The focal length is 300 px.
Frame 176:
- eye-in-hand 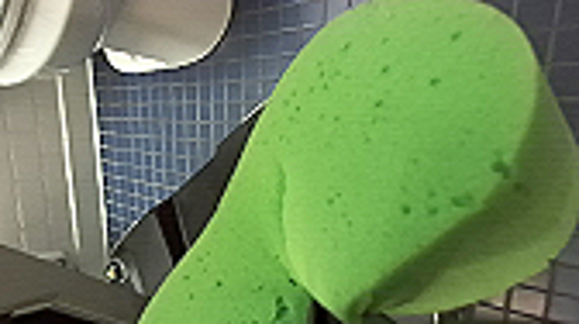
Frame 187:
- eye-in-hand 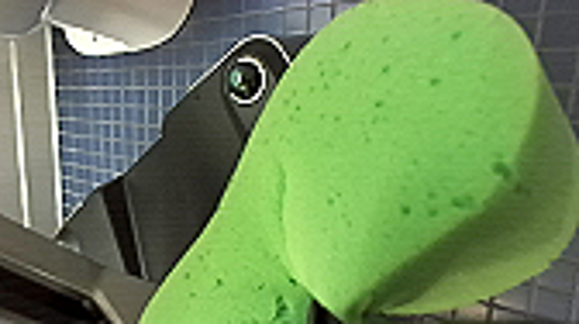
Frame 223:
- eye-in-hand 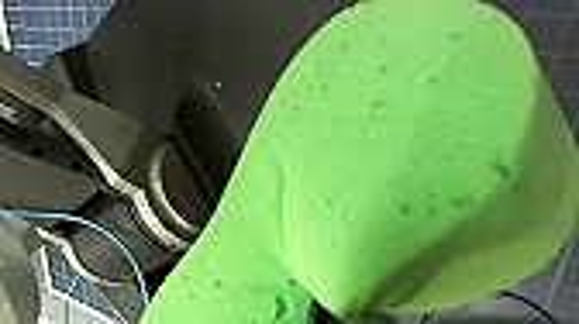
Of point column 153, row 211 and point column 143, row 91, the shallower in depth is point column 153, row 211.
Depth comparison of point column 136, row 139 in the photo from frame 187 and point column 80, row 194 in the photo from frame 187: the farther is point column 80, row 194 in the photo from frame 187.
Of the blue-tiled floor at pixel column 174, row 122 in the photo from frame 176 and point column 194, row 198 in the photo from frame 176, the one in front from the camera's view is point column 194, row 198 in the photo from frame 176.
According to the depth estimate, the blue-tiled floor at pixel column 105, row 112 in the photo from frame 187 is 89.6 cm from the camera.
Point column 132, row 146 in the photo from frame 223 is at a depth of 28.2 cm.
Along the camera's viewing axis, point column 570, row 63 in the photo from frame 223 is 45.4 cm out.
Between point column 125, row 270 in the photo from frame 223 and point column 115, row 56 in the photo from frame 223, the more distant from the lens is point column 115, row 56 in the photo from frame 223.
